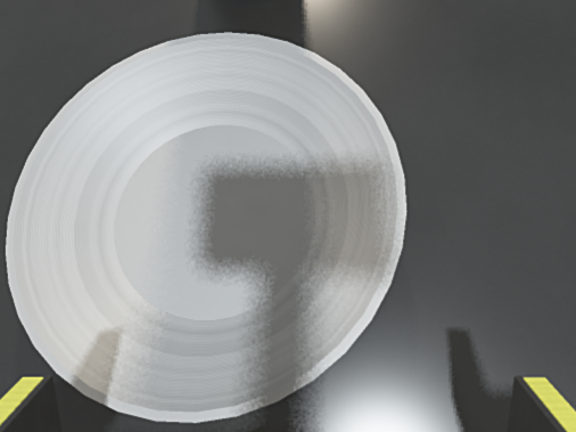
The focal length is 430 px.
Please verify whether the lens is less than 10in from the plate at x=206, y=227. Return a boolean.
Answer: True
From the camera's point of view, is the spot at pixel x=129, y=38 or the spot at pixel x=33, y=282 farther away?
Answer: spot at pixel x=129, y=38
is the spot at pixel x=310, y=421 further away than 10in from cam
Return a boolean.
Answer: False
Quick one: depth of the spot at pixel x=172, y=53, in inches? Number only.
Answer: 7.4
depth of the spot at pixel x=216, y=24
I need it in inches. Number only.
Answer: 8.6
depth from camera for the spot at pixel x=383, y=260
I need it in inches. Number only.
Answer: 5.8
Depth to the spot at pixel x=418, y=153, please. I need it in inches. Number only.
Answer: 7.2
